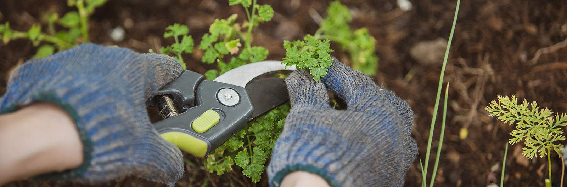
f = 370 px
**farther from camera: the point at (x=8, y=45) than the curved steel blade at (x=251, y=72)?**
yes

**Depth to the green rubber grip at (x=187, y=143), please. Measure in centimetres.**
27.5 centimetres

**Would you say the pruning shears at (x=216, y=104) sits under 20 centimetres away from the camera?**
no

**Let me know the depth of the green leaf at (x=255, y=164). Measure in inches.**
12.5 inches

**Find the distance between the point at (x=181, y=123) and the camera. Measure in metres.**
0.276 metres

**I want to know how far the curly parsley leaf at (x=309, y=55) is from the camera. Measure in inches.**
11.7 inches

